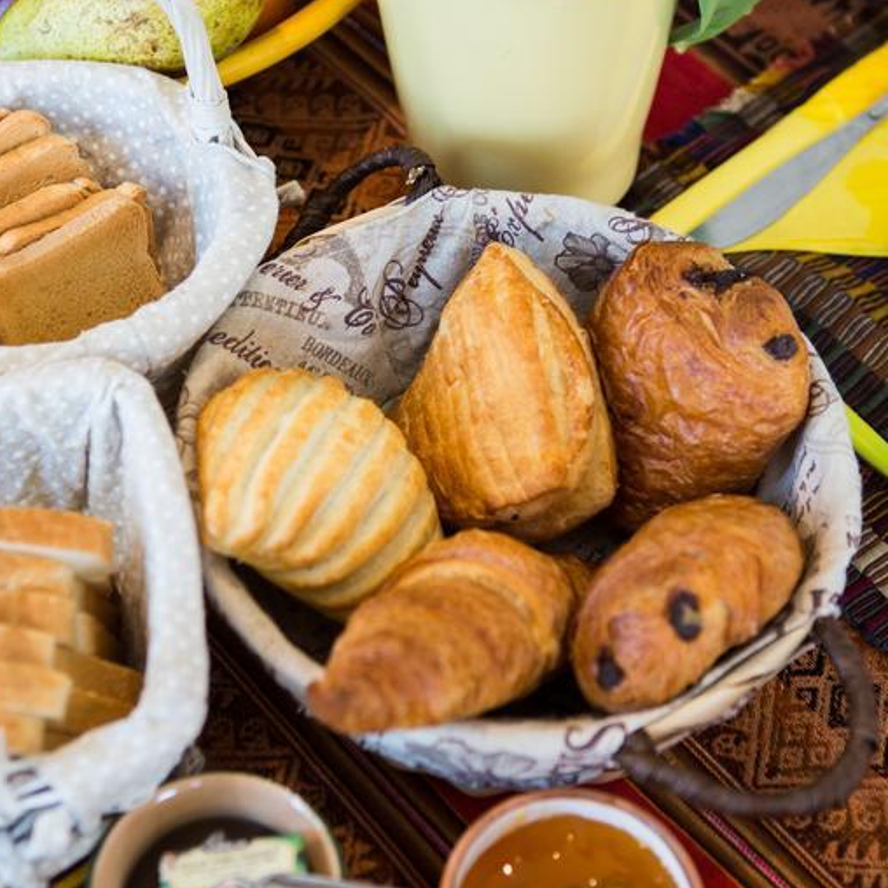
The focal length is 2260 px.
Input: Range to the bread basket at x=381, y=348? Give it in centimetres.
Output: It's about 92.1 cm away.
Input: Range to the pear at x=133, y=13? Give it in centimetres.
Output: It's about 95.2 cm away.
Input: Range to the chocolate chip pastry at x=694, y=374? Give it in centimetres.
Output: It's about 83.5 cm away.
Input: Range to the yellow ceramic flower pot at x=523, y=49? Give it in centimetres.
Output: It's about 90.6 cm away.
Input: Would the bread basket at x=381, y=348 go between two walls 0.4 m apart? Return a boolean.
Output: true
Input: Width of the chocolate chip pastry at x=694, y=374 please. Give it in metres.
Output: About 0.077 m.
